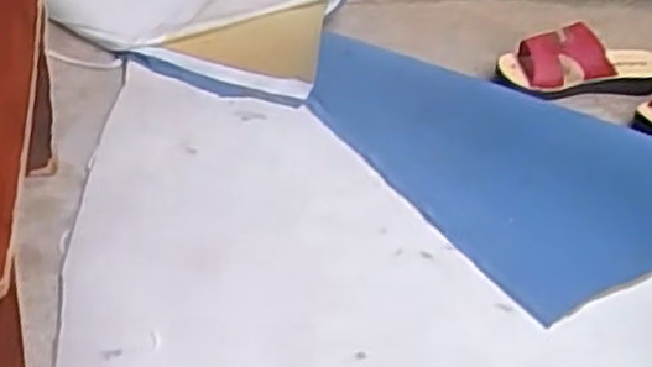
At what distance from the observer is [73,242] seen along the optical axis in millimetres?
959

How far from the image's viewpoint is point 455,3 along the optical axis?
1.37 meters

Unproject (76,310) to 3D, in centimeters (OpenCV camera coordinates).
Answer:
(-24.4, 12.4, 89.5)

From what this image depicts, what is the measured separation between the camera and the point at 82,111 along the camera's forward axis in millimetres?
1125

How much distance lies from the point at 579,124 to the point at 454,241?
0.20 m

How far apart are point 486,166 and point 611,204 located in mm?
140

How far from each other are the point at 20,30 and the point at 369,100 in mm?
473

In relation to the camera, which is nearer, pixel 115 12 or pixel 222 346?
pixel 222 346

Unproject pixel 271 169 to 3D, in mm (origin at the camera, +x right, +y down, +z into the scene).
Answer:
(-62, -16, 1050)

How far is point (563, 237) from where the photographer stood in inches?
39.97

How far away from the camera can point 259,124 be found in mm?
1125

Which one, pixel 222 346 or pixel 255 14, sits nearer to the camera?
pixel 222 346

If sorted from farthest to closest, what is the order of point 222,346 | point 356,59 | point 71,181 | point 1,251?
point 356,59
point 71,181
point 222,346
point 1,251

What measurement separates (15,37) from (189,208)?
0.996 ft

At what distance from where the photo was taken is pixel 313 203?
3.335 feet

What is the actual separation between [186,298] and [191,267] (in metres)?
0.04

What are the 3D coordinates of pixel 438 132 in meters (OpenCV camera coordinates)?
(0.132, -0.060, 1.101)

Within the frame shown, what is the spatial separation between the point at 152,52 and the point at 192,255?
0.36 metres

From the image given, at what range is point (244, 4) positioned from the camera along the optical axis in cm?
125.7

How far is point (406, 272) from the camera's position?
973 mm

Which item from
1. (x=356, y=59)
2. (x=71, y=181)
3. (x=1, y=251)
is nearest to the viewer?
(x=1, y=251)

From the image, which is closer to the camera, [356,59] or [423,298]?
[423,298]

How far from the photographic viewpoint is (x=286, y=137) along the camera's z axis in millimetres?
1101
